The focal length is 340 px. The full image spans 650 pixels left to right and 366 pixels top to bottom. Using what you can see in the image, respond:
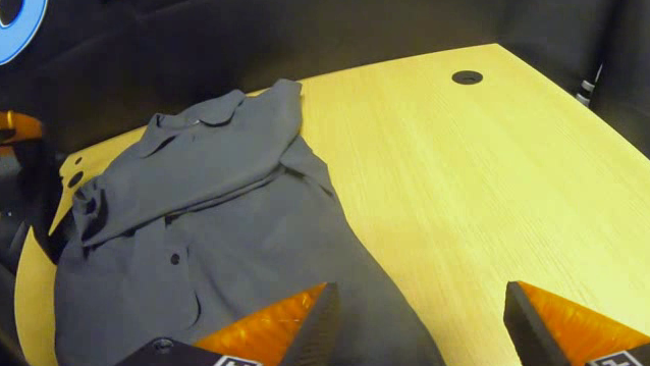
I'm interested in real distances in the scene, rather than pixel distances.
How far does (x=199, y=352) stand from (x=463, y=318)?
0.716ft

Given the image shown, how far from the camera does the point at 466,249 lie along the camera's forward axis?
27.8 cm

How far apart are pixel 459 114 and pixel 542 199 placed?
8.02 inches

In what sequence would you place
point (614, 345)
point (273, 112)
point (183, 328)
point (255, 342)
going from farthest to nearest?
point (273, 112), point (183, 328), point (255, 342), point (614, 345)

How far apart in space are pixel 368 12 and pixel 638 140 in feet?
2.156

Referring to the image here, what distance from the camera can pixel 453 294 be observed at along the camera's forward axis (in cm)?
25.0

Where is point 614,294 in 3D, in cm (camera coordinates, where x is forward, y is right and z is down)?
(18.5, 23.6, 12.3)

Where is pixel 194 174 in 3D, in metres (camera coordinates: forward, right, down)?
(0.469, -0.200, -0.009)

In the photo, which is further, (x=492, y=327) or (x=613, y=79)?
(x=613, y=79)

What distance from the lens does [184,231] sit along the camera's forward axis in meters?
0.376

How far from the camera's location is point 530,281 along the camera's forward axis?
0.756 ft

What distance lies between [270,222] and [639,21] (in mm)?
772

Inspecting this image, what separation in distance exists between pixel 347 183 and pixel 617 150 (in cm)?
35.7

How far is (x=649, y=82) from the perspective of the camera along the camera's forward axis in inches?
14.92

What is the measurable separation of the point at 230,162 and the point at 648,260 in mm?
526

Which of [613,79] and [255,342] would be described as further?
[613,79]

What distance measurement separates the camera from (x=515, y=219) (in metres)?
0.282

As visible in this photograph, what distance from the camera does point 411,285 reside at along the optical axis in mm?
269

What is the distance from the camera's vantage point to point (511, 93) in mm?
445

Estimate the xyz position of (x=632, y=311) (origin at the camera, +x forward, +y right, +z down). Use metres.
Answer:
(0.165, 0.243, 0.140)

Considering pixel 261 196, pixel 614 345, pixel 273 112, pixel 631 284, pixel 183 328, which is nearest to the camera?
pixel 614 345

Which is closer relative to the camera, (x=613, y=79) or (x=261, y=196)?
(x=261, y=196)

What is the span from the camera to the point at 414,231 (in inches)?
12.24
